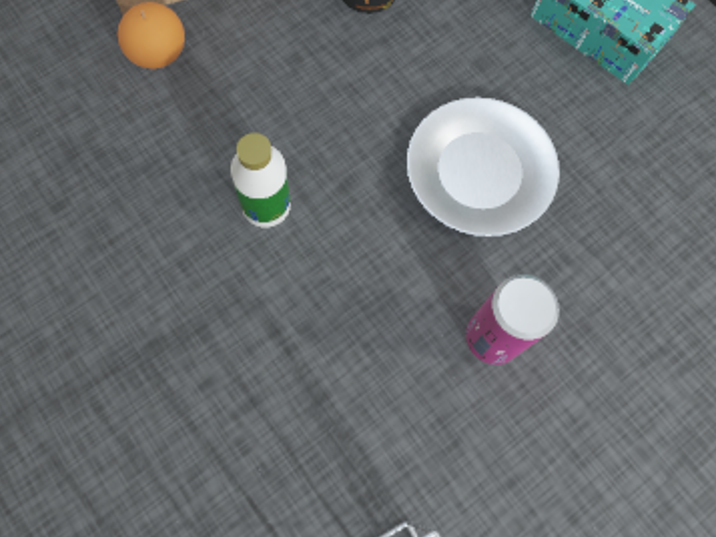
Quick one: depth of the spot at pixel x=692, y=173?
79.2 cm.
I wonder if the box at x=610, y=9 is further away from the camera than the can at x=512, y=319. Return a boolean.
True
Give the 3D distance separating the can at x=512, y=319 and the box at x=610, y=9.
37.9 cm.
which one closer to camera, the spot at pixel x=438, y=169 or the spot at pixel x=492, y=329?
The spot at pixel x=492, y=329.
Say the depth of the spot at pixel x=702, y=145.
80.2 cm.
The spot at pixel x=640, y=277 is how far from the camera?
75.8 cm.
